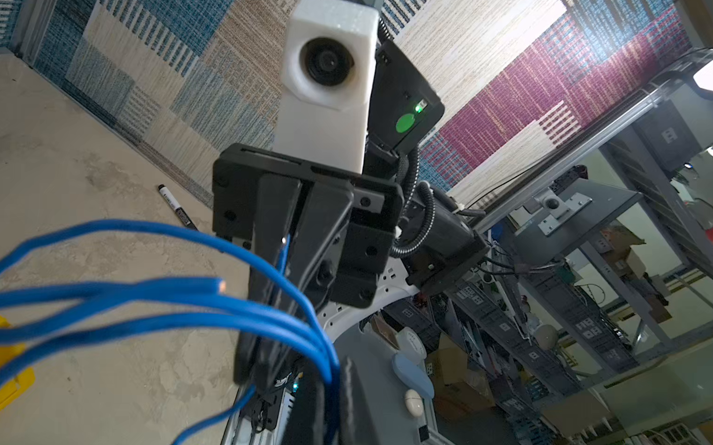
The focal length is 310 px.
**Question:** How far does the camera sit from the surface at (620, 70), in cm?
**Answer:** 64.6

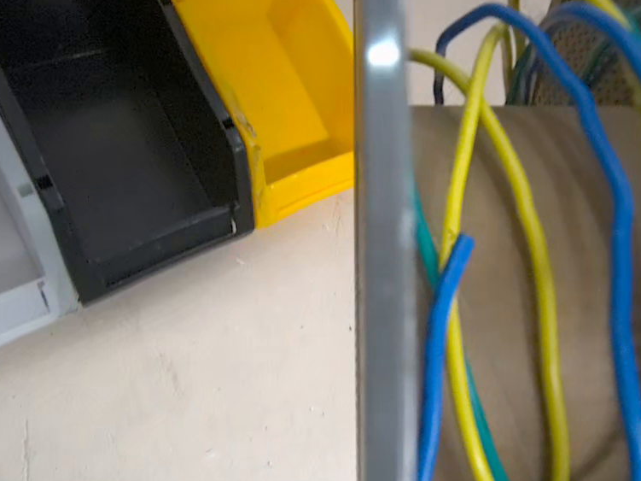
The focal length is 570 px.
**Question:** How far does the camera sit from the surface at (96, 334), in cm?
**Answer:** 39.4

